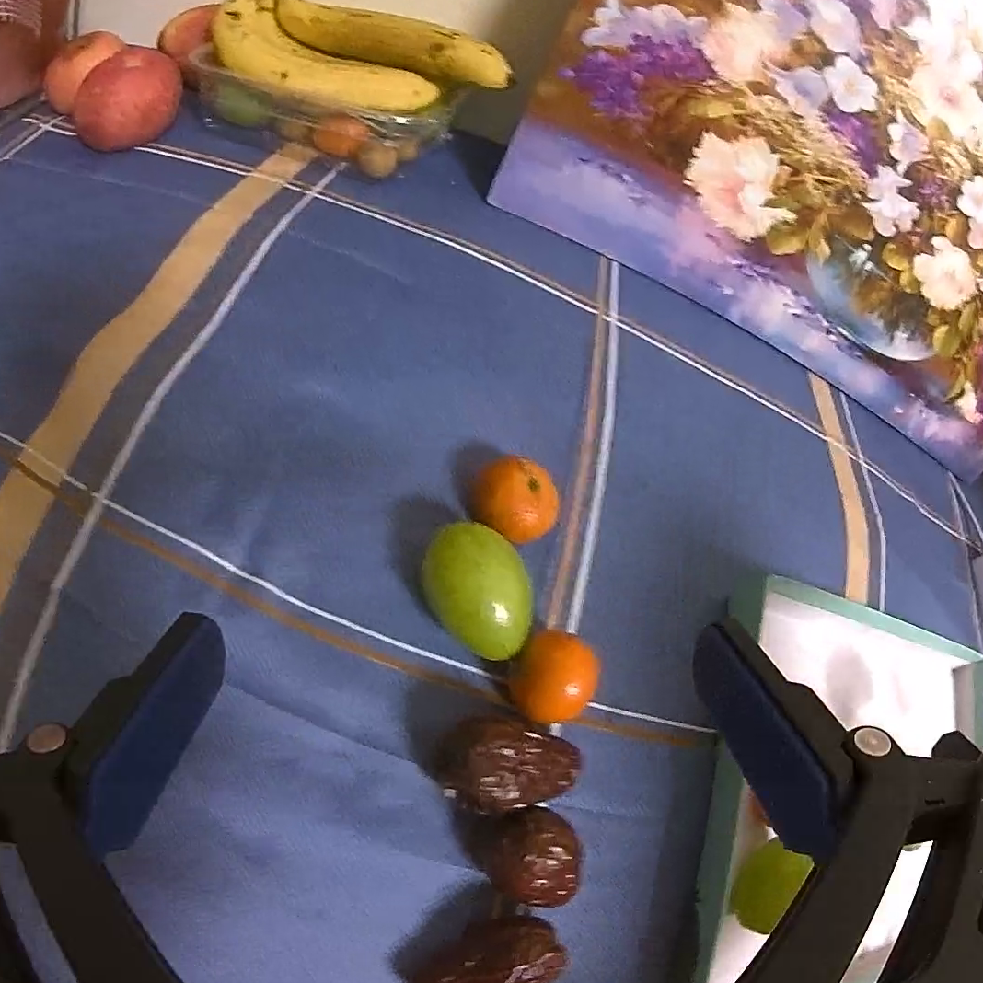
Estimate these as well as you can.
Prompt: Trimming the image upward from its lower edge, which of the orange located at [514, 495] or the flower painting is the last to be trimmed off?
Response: the flower painting

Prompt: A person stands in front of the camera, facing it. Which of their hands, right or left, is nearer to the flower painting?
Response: left

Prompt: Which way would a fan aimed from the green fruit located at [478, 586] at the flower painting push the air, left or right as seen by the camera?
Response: right

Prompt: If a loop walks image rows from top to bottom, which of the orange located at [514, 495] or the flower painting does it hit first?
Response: the flower painting

